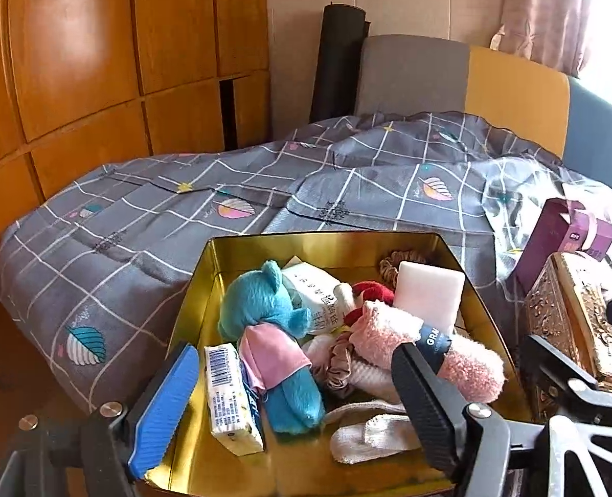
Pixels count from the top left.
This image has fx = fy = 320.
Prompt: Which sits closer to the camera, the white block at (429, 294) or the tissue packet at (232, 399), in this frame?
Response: tissue packet

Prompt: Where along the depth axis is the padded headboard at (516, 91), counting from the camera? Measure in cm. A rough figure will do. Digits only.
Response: 76

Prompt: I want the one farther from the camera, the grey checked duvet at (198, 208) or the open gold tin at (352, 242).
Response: grey checked duvet

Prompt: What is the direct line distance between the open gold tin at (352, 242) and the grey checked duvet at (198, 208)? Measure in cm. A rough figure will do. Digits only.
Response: 28

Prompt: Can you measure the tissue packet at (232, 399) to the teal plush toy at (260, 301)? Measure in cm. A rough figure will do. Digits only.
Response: 9

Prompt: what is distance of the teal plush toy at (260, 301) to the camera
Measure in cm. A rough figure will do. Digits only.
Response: 25

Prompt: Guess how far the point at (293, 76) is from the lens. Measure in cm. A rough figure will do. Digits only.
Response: 131

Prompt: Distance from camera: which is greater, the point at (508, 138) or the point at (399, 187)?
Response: point at (508, 138)

